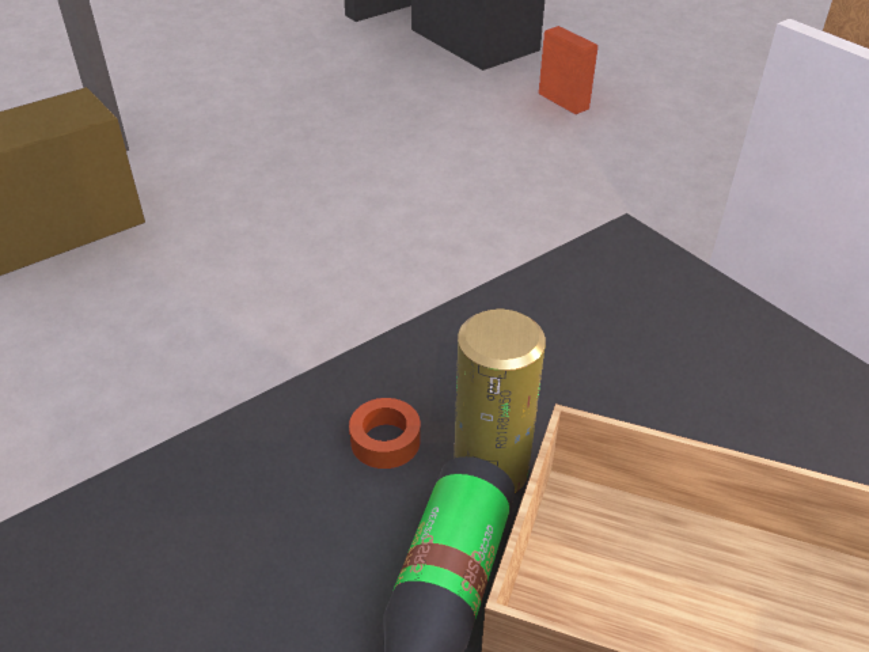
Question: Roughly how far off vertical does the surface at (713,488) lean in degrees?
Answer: about 0°

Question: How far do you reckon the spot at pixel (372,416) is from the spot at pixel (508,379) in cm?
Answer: about 15.5 cm

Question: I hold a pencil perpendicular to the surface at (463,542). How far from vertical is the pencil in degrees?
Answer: about 19°

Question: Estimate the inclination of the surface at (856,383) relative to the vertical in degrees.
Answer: about 90°

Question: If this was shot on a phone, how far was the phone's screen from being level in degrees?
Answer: about 48°

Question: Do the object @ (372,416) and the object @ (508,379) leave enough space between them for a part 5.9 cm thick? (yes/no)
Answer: no

